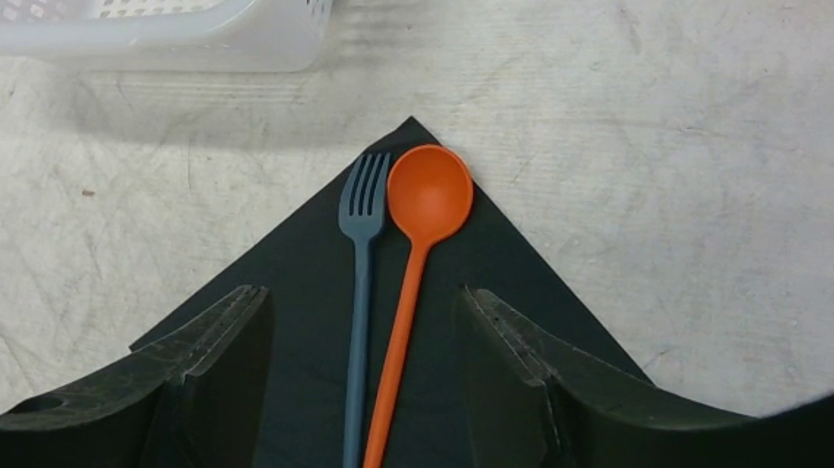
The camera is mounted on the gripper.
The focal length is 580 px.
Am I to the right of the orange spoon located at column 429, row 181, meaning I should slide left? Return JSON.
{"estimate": false}

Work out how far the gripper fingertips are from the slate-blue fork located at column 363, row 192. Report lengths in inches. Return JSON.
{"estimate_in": 5.3}

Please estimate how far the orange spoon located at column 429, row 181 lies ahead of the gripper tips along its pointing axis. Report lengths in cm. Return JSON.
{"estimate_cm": 10.6}

